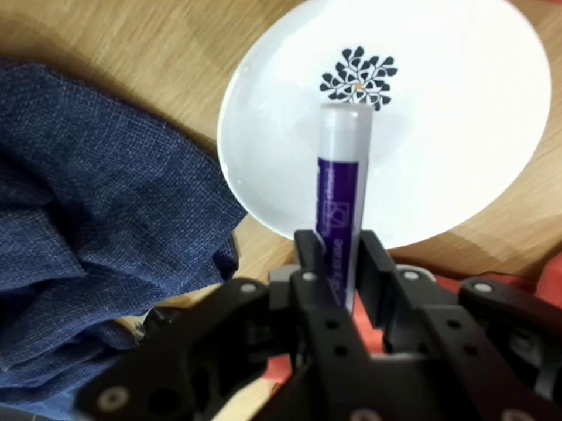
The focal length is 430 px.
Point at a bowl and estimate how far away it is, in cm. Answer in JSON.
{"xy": [463, 152], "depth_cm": 24.3}
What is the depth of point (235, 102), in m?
0.190
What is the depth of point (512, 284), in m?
0.375
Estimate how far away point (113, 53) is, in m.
0.239
